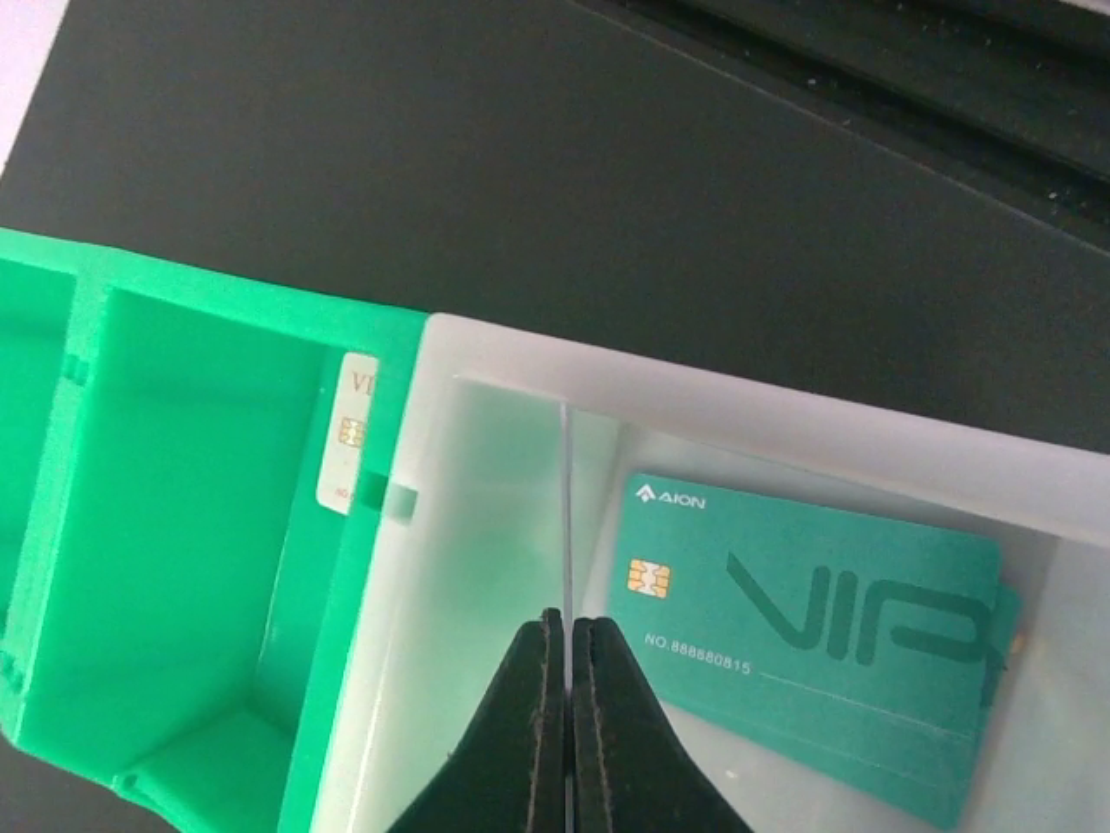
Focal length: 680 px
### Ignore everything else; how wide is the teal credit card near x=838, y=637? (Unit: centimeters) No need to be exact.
6 centimeters.

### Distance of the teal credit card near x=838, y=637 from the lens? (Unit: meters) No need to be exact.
0.15 meters.

